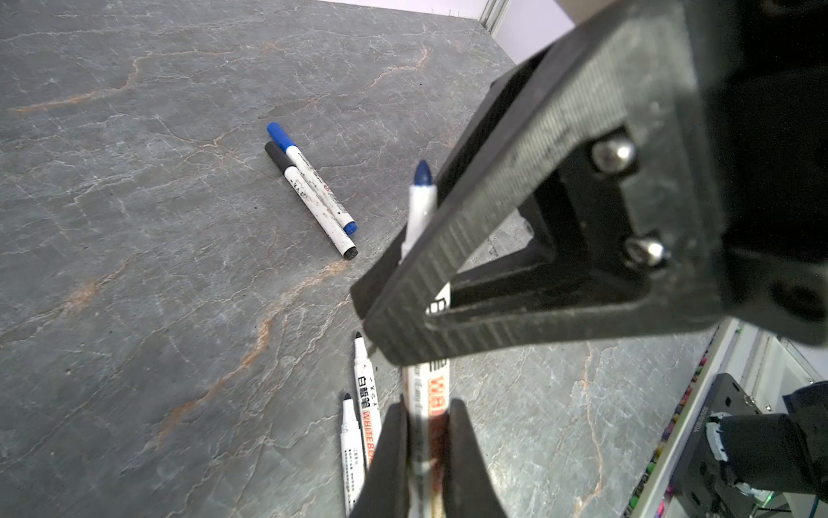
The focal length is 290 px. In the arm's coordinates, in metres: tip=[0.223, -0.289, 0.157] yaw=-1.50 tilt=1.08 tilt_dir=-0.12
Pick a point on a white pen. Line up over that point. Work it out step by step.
White pen: at (349, 436)
Where the gripper would land: (350, 443)
Offset right in the picture ≈ -0.001 m
Offset up in the picture ≈ 0.005 m
Picture right, in the arm's axes = (cos(yaw), sin(yaw)) = (cos(-1.50), sin(-1.50)) = (0.071, -0.997)
Picture up, in the arm's axes = (-sin(yaw), cos(yaw)) = (0.997, 0.071)
Move = offset right × picture right + offset up × picture up = -0.001 × (0.071, -0.997) + 0.005 × (0.997, 0.071) = (0.005, 0.001) m
New position = tip + move = (0.223, -0.289) + (0.005, 0.001) = (0.228, -0.288) m
Length of the move = √(0.005² + 0.001²) = 0.005 m
Lined up before the move (within 0.02 m)? 0.005 < 0.02, so yes
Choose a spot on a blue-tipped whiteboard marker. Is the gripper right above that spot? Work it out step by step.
Blue-tipped whiteboard marker: at (280, 137)
Where the gripper would land: (350, 443)
Offset right in the picture ≈ -0.102 m
Offset up in the picture ≈ 0.247 m
Picture right, in the arm's axes = (cos(yaw), sin(yaw)) = (cos(-1.50), sin(-1.50)) = (0.071, -0.997)
Picture up, in the arm's axes = (-sin(yaw), cos(yaw)) = (0.997, 0.071)
Move = offset right × picture right + offset up × picture up = -0.102 × (0.071, -0.997) + 0.247 × (0.997, 0.071) = (0.239, 0.119) m
New position = tip + move = (0.223, -0.289) + (0.239, 0.119) = (0.462, -0.170) m
Length of the move = √(0.239² + 0.119²) = 0.267 m
Lined up (within 0.02 m)? 0.267 ≥ 0.02, so no
